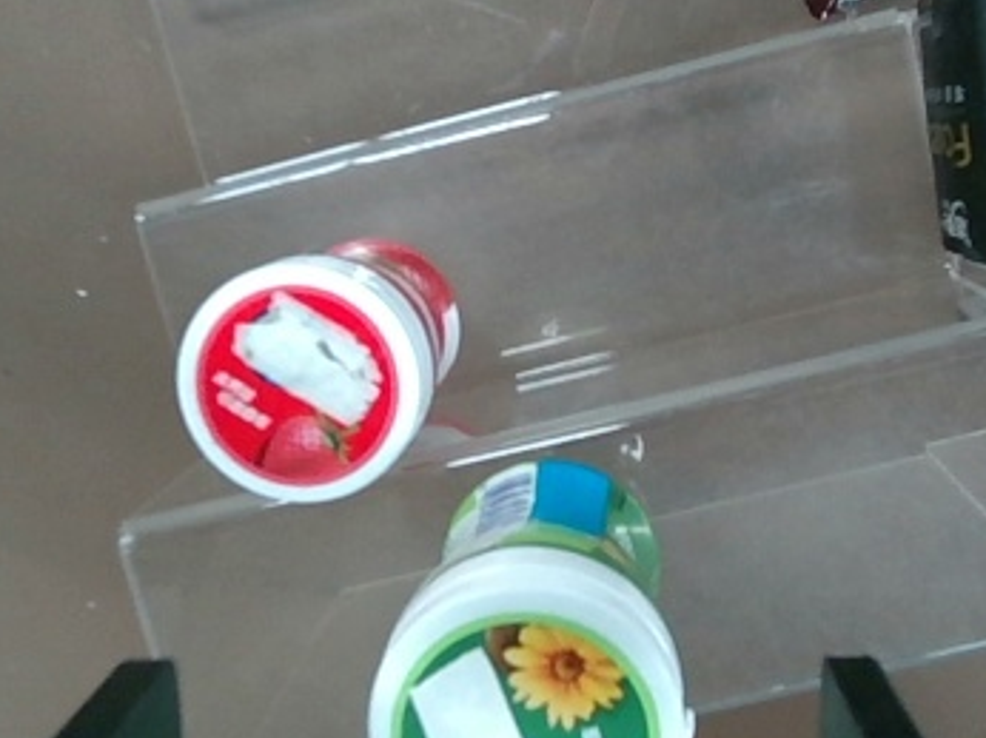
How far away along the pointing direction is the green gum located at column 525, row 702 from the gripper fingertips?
Still 27 millimeters.
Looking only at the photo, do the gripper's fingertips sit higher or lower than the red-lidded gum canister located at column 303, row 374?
In the photo, the gripper's fingertips appear lower than the red-lidded gum canister located at column 303, row 374.
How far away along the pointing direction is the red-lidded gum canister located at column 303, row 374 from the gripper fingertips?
Still 91 millimeters.
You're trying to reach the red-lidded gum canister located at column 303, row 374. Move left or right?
The red-lidded gum canister located at column 303, row 374? left.
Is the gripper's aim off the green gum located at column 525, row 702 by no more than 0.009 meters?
no
